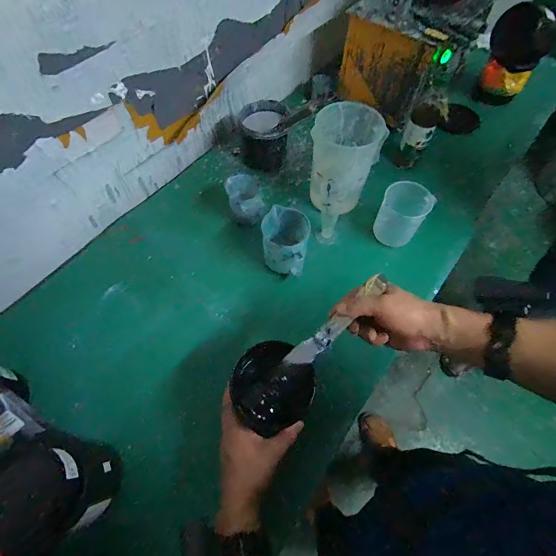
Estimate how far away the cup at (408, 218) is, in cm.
69.6
